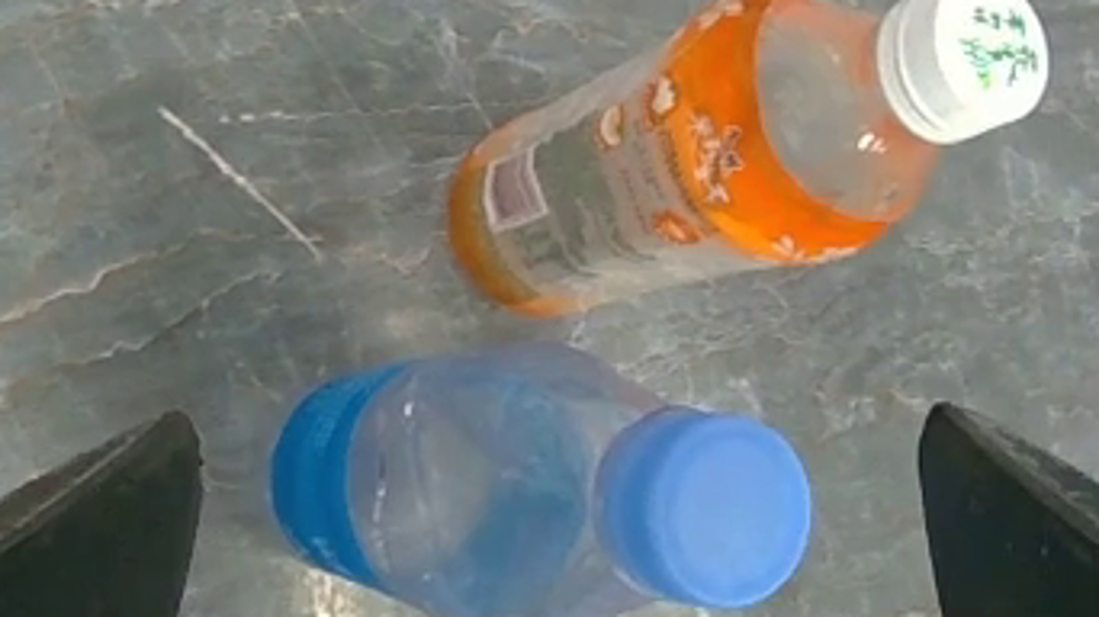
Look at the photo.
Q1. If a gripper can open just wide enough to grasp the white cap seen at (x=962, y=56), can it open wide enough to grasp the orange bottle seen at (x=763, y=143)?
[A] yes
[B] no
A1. [B] no

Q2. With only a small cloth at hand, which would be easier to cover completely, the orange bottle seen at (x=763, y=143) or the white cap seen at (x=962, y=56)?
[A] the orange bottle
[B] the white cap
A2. [B] the white cap

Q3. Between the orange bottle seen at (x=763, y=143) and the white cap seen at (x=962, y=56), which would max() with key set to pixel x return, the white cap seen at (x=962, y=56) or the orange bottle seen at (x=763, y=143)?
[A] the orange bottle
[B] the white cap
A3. [B] the white cap

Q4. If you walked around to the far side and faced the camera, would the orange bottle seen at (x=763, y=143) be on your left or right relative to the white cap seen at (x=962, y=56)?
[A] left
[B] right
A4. [B] right

